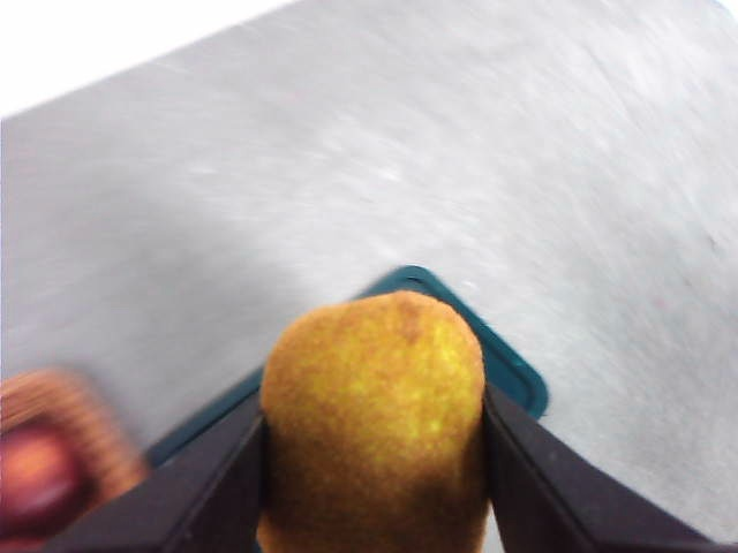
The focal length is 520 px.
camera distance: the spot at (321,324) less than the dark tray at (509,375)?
yes
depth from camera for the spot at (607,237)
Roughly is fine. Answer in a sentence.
The depth is 50cm.
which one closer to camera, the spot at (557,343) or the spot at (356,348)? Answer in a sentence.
The spot at (356,348) is the nearer one.
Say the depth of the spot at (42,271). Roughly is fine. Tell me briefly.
About 43cm from the camera.
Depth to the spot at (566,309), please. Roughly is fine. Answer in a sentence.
I'd estimate 45cm.
